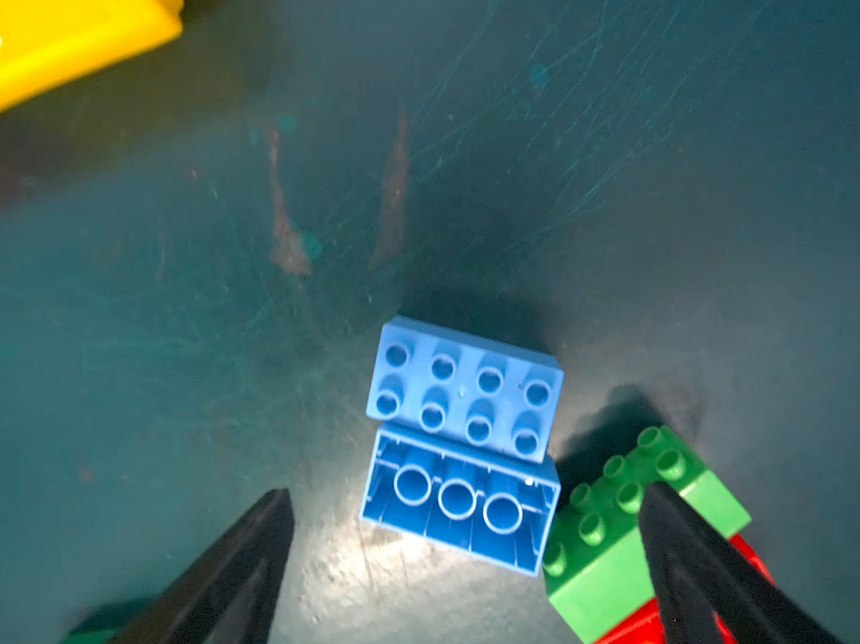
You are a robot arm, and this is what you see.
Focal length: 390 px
Can you tell me the distance from the gripper's fingers to the bright green lego seen at (x=594, y=560)? Report lengths in m. Round it.

0.06 m

Compute the x-y correction (end-effector frame, no approach) needed to point the gripper at the red lego brick seen at (x=648, y=637). Report lengths in m. Round it.

Right by 0.07 m and down by 0.07 m

Report the distance the light blue lego seen at (x=463, y=387) lies ahead of the fingertips along the gripper's heading. Report lengths in m. Round it.

0.04 m

